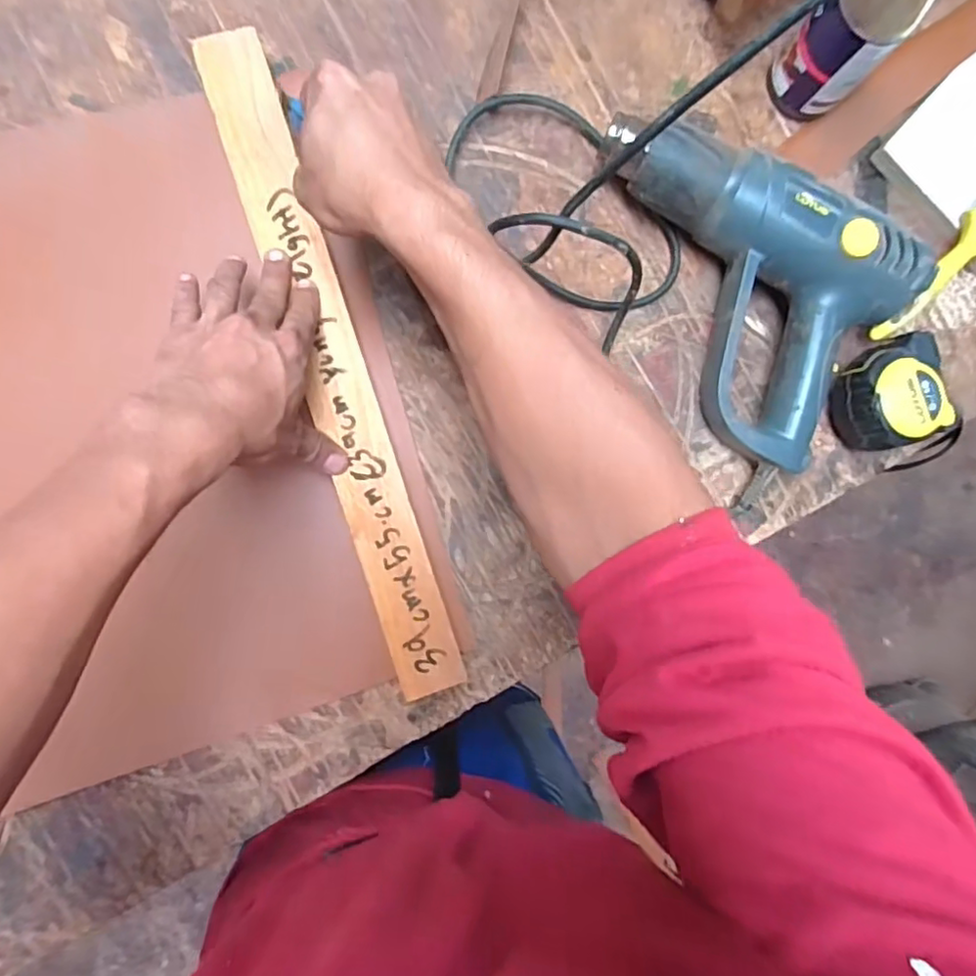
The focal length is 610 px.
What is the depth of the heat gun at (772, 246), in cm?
46.6
